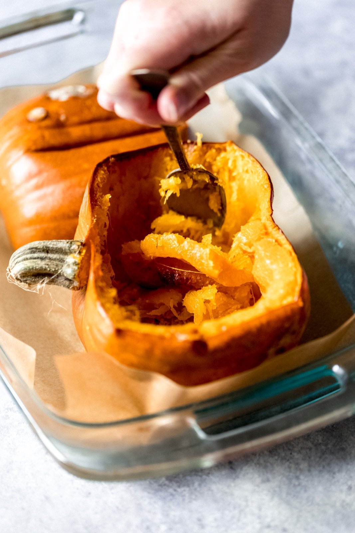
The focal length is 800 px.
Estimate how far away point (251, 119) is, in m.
0.692
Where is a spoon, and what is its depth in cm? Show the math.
Pixel: (197, 175)
Opposite edges: (144, 69), (218, 228)
Size in pixels = sqrt((218 - 144)^2 + (228 - 69)^2) = 175 px
Actual size: about 11.8 cm
Depth = focal length * actual size / size in pixels = 800 * 11.8 / 175 = 53.9 cm
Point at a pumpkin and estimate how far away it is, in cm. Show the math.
Pixel: (178, 269)
Opposite edges: (18, 250), (308, 312)
Size in pixels = sqrt((308 - 18)^2 + (312 - 250)^2) = 297 px
Actual size: about 18.5 cm
Depth = focal length * actual size / size in pixels = 800 * 18.5 / 297 = 49.8 cm
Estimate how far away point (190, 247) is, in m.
0.497
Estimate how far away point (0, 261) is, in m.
0.611
